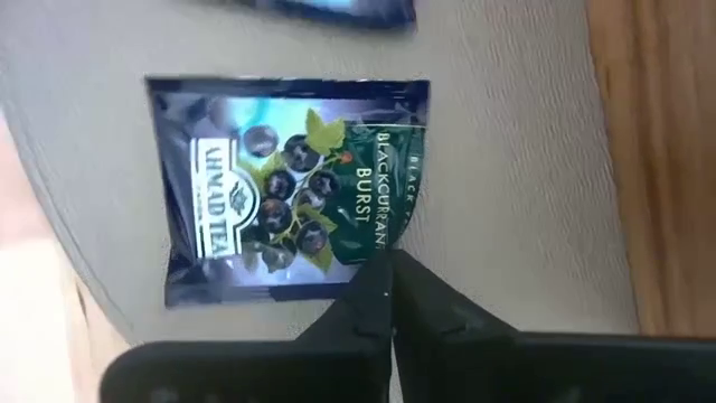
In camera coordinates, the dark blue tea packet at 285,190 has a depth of 10.0 centimetres.
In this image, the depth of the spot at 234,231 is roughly 10.0 centimetres.
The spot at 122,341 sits 10.7 centimetres from the camera.
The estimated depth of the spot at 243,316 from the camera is 10.8 centimetres.
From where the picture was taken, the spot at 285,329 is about 10.9 centimetres away.
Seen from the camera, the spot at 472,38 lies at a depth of 11.0 centimetres.
